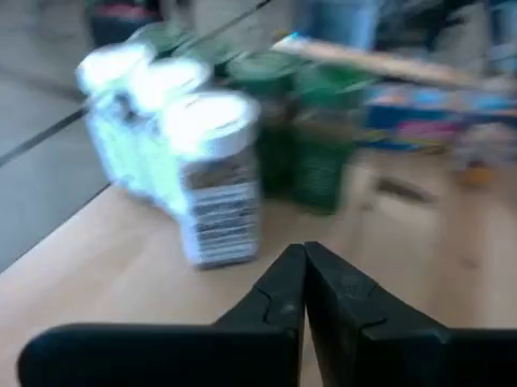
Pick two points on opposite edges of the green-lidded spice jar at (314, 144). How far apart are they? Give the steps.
True size ≈ 9.8 cm
Endpoints: (298, 202), (338, 66)
Size in pixels = sqrt((338 - 298)^2 + (202 - 66)^2) = 142 px
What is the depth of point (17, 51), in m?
2.676
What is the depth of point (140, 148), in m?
0.237
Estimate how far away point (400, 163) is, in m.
0.393
